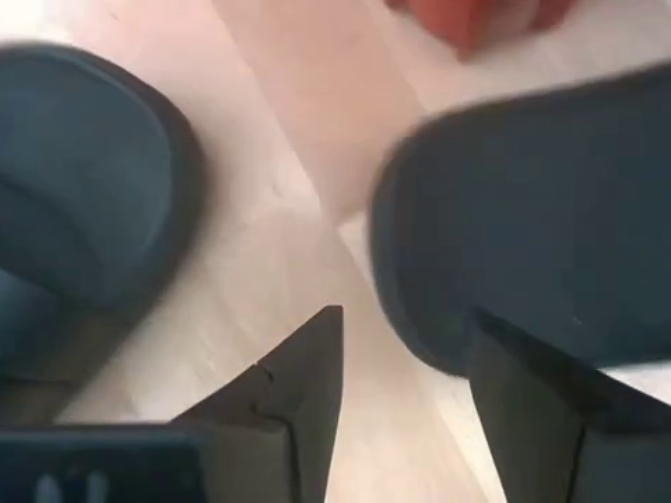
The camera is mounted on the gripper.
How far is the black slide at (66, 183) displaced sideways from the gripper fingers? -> 0.110 m to the left.
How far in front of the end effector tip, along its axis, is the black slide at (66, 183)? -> 0.050 m.
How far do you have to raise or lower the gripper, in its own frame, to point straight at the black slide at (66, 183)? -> 0.024 m up.
